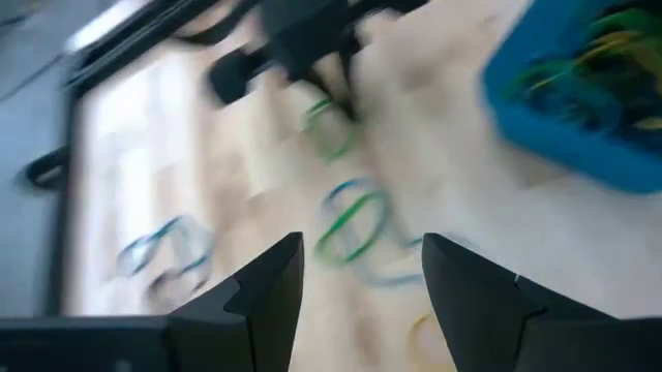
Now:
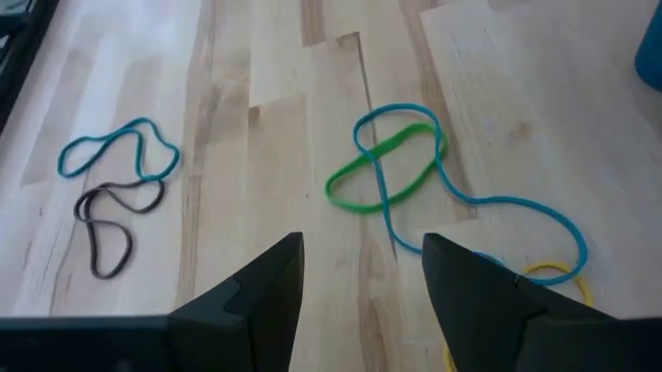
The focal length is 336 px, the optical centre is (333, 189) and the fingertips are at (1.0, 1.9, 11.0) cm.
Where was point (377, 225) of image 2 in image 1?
[351, 272]
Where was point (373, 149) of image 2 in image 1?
[342, 215]
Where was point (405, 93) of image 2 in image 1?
[356, 169]
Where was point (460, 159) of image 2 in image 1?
[399, 212]
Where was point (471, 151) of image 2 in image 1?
[404, 204]
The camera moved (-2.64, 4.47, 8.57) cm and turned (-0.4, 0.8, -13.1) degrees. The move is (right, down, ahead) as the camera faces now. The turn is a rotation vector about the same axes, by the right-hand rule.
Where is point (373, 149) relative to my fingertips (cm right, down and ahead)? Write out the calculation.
Same point in image 1: (342, 215)
Lens distortion: small
Corrected for the turn = (342, 215) rotated by (0.4, -0.8, 13.1) degrees = (331, 213)
Shift in y = 213 − 149 = 64 px
Pixels from centre = 213 − 189 = 24 px
Depth = (focal length × move down − pixels from centre × move ahead) ÷ shift = (336 × 4.47 − 24 × 8.57) ÷ 64 = (1501.92 − 205.68) ÷ 64 = 1296.24 ÷ 64 = 20.3 cm
Right of the camera = (x − centre x) × depth ÷ focal length = (373 − 333) × 20.3 ÷ 336 = 2.4 cm
Down from the camera = (y − centre y) × depth ÷ focal length = (149 − 189) × 20.3 ÷ 336 = -2.4 cm
From the fingertips = (right, down, depth) − fingertips = (2.4, -2.4, 20.3) − (1.0, 1.9, 11.0) = (1.4, -4.3, 9.3) cm
Between the fingers? no
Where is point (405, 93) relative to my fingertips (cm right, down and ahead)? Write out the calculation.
Same point in image 1: (356, 169)
Lens distortion: small
Corrected for the turn = (356, 169) rotated by (0.4, -0.8, 13.1) degrees = (356, 172)
Shift in y = 172 − 93 = 79 px
Pixels from centre = 172 − 189 = -17 px
Depth = (focal length × move down − pixels from centre × move ahead) ÷ shift = (336 × 4.47 − (-17) × 8.57) ÷ 79 = (1501.92 − (-145.69)) ÷ 79 = 1647.61 ÷ 79 = 20.9 cm
Right of the camera = (x − centre x) × depth ÷ focal length = (405 − 333) × 20.9 ÷ 336 = 4.5 cm
Down from the camera = (y − centre y) × depth ÷ focal length = (93 − 189) × 20.9 ÷ 336 = -6.0 cm
From the fingertips = (right, down, depth) − fingertips = (4.5, -6.0, 20.9) − (1.0, 1.9, 11.0) = (3.5, -7.9, 9.9) cm
Between the fingers? no
